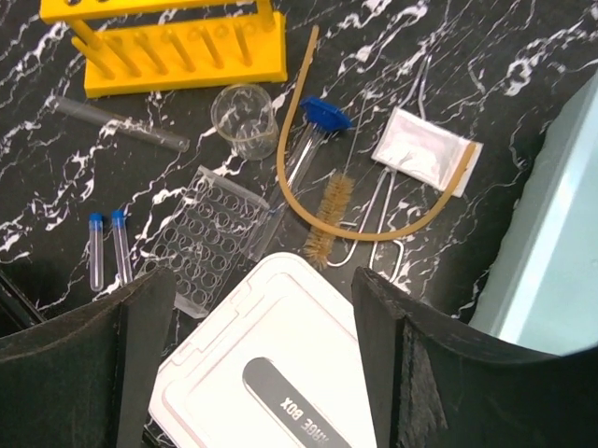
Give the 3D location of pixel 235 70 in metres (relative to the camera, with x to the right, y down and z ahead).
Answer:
(-0.069, -0.167, 0.440)

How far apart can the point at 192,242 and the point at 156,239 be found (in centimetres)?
4.2

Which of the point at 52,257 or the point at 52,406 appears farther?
the point at 52,257

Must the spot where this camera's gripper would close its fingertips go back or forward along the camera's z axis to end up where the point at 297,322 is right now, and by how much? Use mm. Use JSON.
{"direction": "forward", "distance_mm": 240}

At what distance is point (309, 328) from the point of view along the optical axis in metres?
0.387

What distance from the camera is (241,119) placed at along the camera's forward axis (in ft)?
1.448

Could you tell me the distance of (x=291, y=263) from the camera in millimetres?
402

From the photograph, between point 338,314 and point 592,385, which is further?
point 338,314

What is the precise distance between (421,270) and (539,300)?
4.26 inches

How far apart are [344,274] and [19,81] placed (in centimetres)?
45.6

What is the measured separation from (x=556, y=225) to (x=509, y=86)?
22.7 centimetres

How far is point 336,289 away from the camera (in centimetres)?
40.3

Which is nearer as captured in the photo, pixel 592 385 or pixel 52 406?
pixel 592 385

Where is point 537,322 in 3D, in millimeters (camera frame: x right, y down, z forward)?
(220, 91, 379)

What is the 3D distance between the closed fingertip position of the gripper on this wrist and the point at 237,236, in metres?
0.277

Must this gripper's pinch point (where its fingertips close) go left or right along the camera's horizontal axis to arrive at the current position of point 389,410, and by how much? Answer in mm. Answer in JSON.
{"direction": "right", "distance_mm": 37}

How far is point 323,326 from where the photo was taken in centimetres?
38.6

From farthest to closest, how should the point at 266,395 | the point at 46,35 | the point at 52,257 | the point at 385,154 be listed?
the point at 46,35 → the point at 52,257 → the point at 385,154 → the point at 266,395

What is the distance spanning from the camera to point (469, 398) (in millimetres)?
59

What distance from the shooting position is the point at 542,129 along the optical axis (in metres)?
0.413

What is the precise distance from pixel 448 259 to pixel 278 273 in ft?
0.543

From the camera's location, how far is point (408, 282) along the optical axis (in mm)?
400

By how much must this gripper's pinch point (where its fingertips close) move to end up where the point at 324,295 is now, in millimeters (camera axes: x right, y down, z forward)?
(39, 50, 244)

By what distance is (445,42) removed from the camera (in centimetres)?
43.8

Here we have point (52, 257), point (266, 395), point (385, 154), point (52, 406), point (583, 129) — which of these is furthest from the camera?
point (52, 257)

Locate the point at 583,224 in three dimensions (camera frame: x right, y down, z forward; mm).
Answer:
(268, 1, 390)

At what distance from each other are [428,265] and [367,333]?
0.295m
